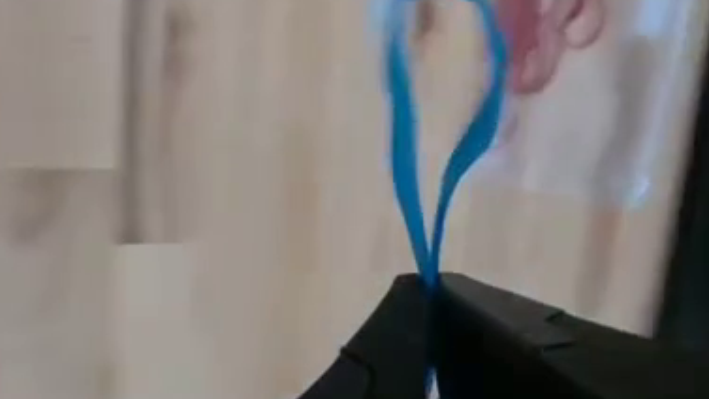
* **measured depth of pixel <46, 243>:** 239 mm.
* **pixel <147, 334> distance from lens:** 265 mm.
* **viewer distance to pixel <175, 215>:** 260 mm.
